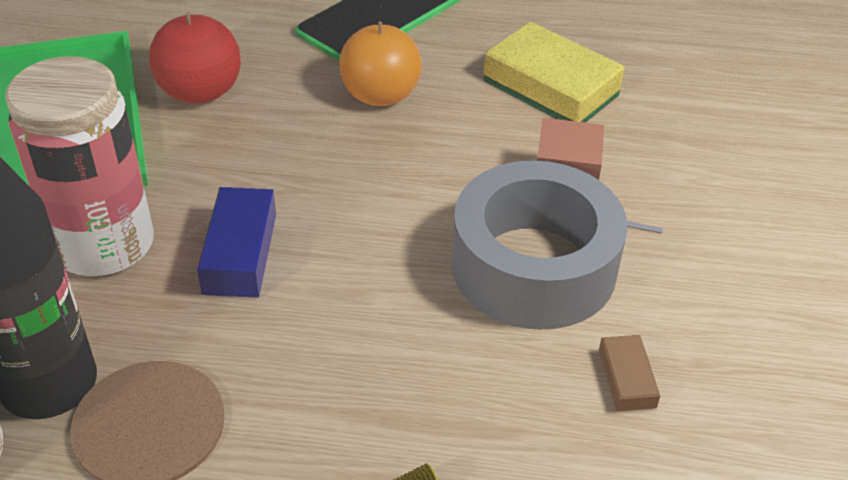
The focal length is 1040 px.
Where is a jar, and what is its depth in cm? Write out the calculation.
Position in the image: (81, 162)
Edge pixels: (48, 59), (119, 270)
Span in pixels = sqrt((119 - 48)^2 + (270 - 59)^2) = 223 px
Physical span ≈ 14.7 cm
Distance from the camera = focal length * physical span / span in pixels = 1040 * 14.7 / 223 = 68.6 cm
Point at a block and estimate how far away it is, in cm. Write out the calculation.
Position in the image: (237, 242)
Edge pixels: (206, 235), (268, 248)
Span in pixels = sqrt((268 - 206)^2 + (248 - 235)^2) = 63 px
Physical span ≈ 4.3 cm
Distance from the camera = focal length * physical span / span in pixels = 1040 * 4.3 / 63 = 71.0 cm
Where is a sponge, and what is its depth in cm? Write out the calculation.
Position in the image: (553, 74)
Edge pixels: (494, 46), (610, 102)
Span in pixels = sqrt((610 - 494)^2 + (102 - 46)^2) = 129 px
Physical span ≈ 10.6 cm
Distance from the camera = focal length * physical span / span in pixels = 1040 * 10.6 / 129 = 85.5 cm
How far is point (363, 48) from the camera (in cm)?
81.6
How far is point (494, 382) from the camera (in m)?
0.658
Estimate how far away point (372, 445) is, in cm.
62.3
